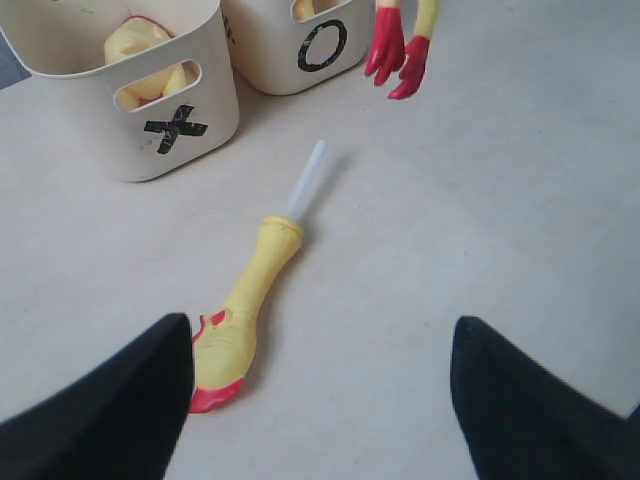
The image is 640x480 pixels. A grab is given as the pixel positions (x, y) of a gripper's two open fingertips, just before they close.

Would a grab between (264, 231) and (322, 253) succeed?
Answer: No

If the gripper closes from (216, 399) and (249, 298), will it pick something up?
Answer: No

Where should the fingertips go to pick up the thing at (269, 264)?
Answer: [[213, 290], [290, 320]]

